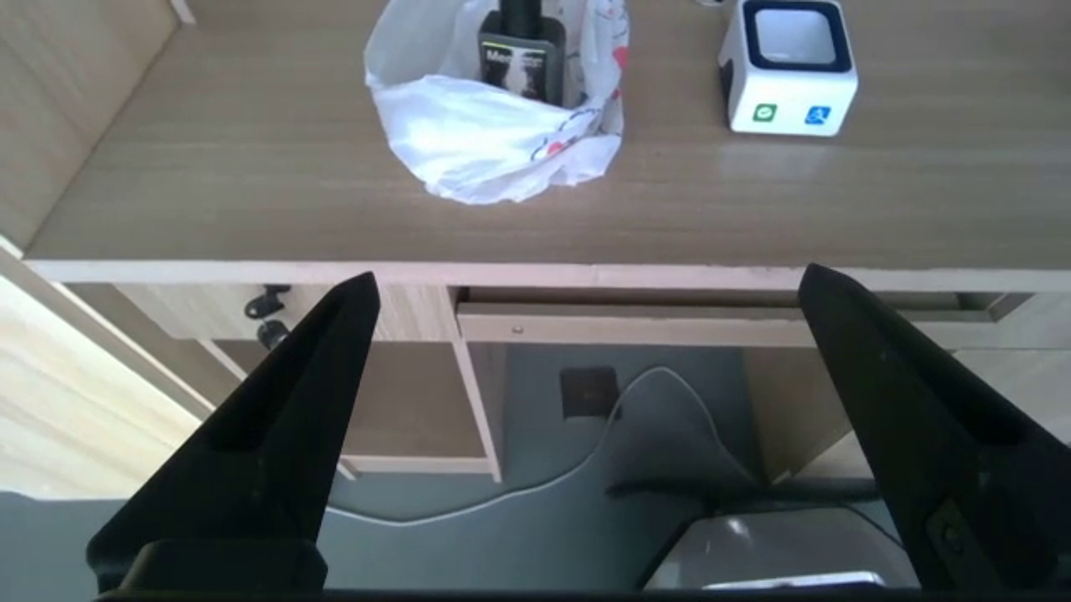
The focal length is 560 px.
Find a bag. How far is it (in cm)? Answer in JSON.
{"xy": [489, 144], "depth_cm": 40.1}
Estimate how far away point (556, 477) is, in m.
1.00
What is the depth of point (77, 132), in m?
0.47
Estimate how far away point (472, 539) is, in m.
0.96
